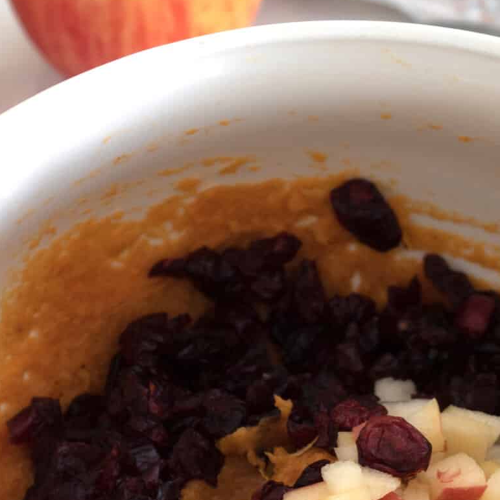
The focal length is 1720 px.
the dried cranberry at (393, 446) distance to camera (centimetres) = 33
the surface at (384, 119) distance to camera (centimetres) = 34
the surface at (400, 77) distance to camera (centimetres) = 33
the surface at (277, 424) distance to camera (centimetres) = 36
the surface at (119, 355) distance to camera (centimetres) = 36
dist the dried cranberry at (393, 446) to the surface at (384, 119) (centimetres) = 7
